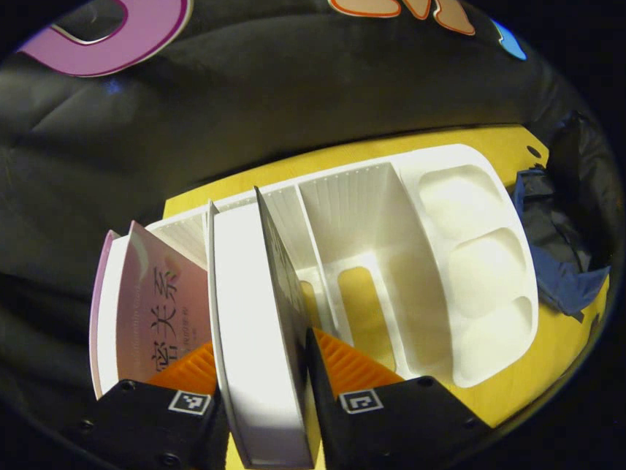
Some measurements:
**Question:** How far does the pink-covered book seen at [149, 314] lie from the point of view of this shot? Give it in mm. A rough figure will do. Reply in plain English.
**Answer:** The pink-covered book seen at [149, 314] sits about 102 millimetres away.

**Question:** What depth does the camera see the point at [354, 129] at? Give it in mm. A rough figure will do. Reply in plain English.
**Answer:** Close to 372 millimetres.

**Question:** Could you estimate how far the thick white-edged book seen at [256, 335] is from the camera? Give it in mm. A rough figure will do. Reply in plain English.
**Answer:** That's 91 millimetres.

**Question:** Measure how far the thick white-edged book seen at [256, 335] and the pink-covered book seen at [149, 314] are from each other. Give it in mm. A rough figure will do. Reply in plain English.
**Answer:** 69 millimetres

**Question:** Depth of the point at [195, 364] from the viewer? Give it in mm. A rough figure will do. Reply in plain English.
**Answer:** 89 millimetres or so.

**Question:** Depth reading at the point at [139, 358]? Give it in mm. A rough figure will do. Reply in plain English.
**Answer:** Roughly 81 millimetres.

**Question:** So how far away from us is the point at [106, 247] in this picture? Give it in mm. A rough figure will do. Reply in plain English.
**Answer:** Roughly 103 millimetres from the viewpoint.

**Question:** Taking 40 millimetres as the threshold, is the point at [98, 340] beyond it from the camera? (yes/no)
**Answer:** Yes.

